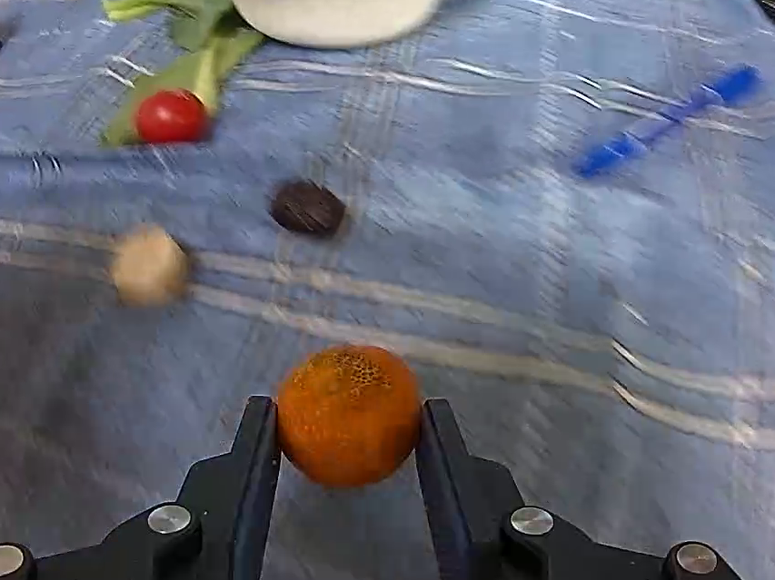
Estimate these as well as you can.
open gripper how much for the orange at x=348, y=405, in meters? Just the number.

0.029

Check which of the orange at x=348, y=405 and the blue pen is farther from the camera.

blue pen

